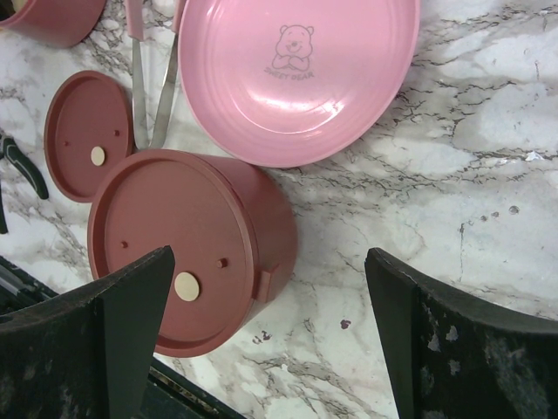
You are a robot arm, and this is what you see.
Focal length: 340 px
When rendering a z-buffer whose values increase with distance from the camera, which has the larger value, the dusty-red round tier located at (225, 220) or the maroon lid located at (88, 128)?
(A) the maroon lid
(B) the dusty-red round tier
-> (A)
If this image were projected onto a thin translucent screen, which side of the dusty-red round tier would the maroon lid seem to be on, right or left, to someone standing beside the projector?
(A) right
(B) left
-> (B)
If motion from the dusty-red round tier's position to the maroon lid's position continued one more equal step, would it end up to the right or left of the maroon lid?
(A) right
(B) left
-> (B)
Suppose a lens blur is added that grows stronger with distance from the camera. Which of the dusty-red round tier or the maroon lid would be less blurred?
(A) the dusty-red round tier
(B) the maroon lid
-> (A)
